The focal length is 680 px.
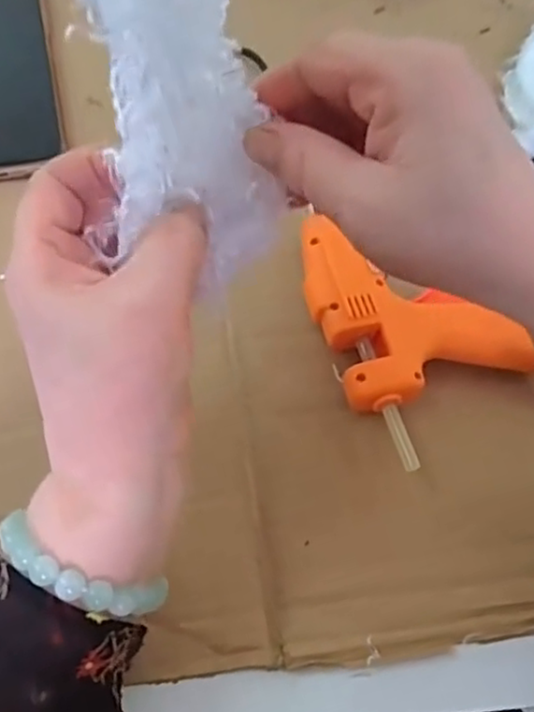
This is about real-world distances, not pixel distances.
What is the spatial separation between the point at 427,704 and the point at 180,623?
0.118 metres

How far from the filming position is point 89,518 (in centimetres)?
21.5

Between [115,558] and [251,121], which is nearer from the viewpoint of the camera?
[115,558]

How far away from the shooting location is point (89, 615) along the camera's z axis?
213 millimetres

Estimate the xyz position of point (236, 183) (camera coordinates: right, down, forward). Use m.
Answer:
(-0.012, -0.064, 0.260)

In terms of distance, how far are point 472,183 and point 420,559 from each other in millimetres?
171

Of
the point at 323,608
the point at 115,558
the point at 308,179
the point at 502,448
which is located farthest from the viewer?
the point at 502,448

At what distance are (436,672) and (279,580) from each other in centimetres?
8.7

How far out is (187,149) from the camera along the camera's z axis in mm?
248

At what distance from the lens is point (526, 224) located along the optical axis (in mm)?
224

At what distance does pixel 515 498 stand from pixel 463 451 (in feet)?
0.107

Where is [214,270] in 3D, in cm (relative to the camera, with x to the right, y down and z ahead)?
(-2.1, -3.2, 26.6)

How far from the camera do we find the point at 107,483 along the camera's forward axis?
0.214 metres

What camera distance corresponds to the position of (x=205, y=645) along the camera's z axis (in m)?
0.284

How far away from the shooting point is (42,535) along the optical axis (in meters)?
0.219

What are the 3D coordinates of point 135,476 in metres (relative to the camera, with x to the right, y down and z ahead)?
(-0.044, 0.040, 0.220)

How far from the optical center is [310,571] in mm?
299

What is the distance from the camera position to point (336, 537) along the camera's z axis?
30.7cm

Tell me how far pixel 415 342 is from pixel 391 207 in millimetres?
118

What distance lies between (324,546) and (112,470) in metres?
0.128

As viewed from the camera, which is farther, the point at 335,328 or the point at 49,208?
the point at 335,328

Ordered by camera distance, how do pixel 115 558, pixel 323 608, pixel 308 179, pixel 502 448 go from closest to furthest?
pixel 115 558 < pixel 308 179 < pixel 323 608 < pixel 502 448
